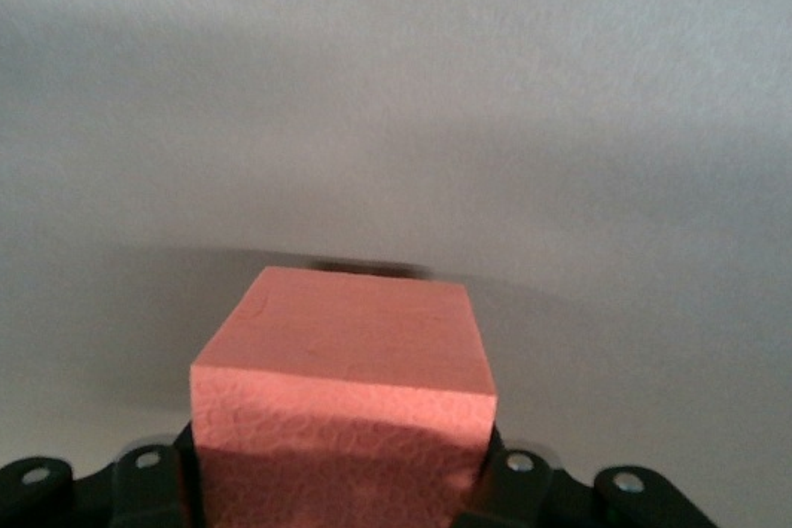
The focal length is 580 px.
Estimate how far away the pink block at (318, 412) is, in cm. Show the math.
Real span ~ 6.0 cm
Endpoints: (194, 412), (494, 412)
Span in pixels = 494 - 194 = 300 px
Depth = focal length * real span / span in pixels = 580 * 6.0 / 300 = 11.6 cm
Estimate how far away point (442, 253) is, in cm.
18.6
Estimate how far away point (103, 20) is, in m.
0.167
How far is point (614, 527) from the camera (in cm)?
10.0
